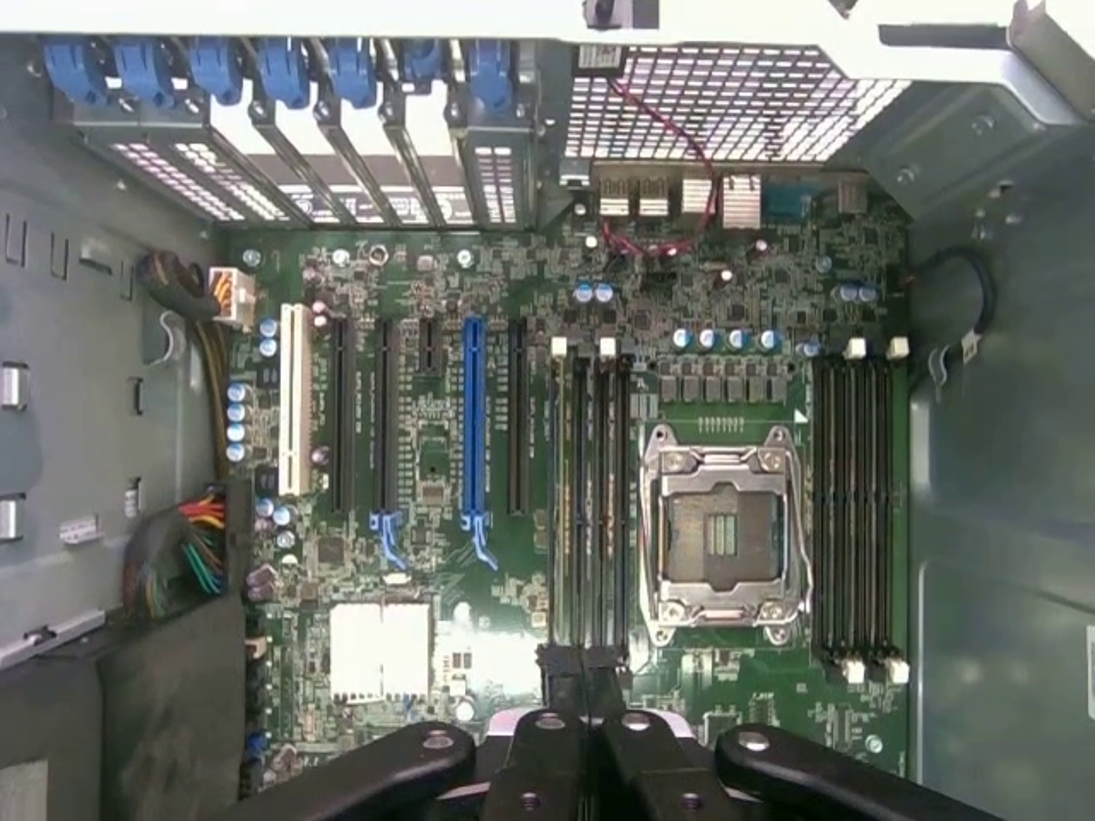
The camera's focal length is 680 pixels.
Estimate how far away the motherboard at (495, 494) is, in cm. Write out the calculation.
Real span ~ 31.1 cm
Opposite edges: (257, 500), (905, 486)
Span in pixels = sqrt((905 - 257)**2 + (500 - 486)**2) = 648 px
Distance = focal length * real span / span in pixels = 680 * 31.1 / 648 = 32.6 cm
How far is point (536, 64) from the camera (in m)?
0.212
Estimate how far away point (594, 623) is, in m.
0.320
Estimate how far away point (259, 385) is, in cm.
31.9
